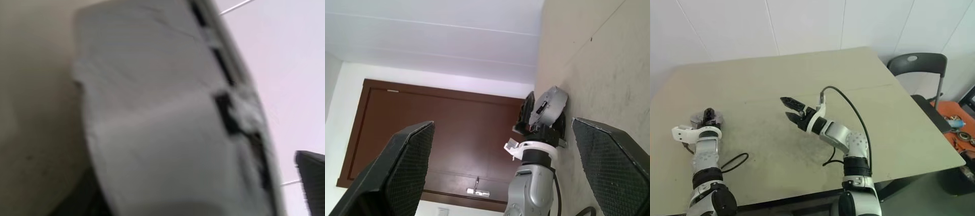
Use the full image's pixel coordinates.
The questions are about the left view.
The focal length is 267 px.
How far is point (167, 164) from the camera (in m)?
0.062
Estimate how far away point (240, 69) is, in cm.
7.0
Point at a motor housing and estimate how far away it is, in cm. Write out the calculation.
Pixel: (173, 148)
Edges: (95, 170), (266, 119)
Size in pixels = √((266 - 95)² + (170 - 119)²) = 178 px
Real size ≈ 4.3 cm
Depth = focal length × real size / size in pixels = 267 × 4.3 / 178 = 6.4 cm
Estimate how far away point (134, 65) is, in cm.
6.8
